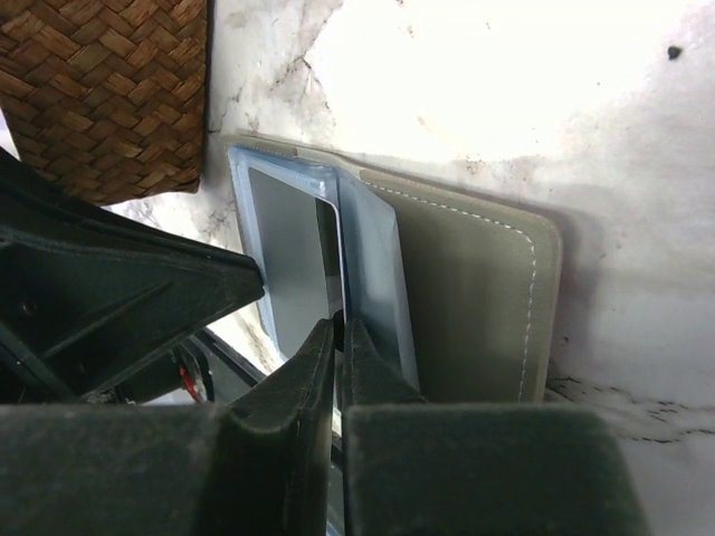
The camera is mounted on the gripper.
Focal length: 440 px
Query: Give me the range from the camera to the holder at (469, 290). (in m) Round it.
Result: 0.10 m or so.
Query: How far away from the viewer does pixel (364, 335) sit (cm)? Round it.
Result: Approximately 12 cm.
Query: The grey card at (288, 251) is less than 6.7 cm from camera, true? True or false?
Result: False.
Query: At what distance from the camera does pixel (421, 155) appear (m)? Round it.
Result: 0.11 m or so.
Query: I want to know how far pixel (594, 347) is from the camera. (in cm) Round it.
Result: Somewhere near 9 cm.
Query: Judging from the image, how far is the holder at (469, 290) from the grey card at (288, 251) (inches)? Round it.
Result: I'd say 3 in.
